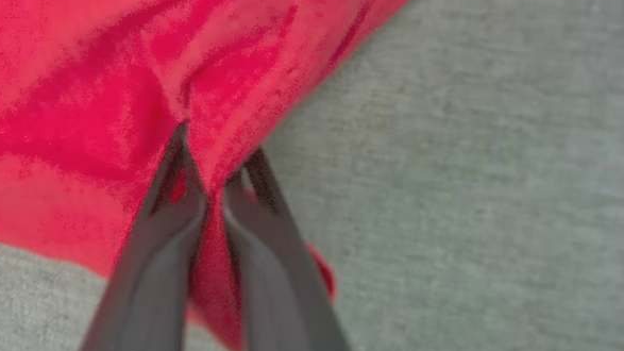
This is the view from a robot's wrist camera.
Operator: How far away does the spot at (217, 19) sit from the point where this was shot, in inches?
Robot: 3.9 in
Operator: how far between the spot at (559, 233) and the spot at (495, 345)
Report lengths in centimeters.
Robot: 2.6 cm
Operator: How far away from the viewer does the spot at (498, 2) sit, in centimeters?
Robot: 10.6 cm
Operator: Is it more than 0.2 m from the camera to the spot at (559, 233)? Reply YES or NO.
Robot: NO
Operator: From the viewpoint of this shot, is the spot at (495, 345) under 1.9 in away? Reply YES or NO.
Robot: NO
